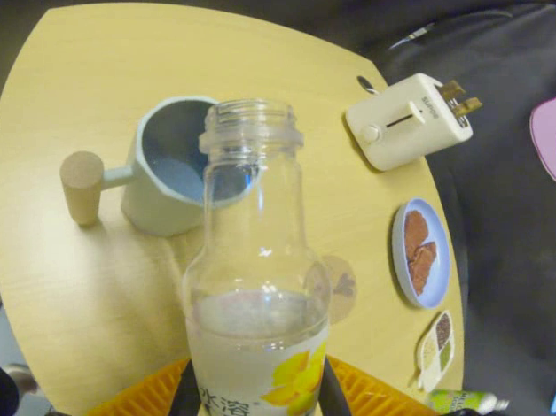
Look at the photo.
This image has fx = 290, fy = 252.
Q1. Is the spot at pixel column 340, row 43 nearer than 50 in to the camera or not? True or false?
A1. true

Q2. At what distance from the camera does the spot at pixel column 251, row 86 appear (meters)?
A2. 0.367 m

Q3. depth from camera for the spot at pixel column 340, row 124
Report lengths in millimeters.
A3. 451 mm

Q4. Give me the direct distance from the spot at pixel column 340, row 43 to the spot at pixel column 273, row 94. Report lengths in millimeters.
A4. 582 mm

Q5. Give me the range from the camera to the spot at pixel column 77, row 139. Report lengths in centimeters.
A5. 21.2 cm

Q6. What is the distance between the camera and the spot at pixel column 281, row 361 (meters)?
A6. 0.087 m

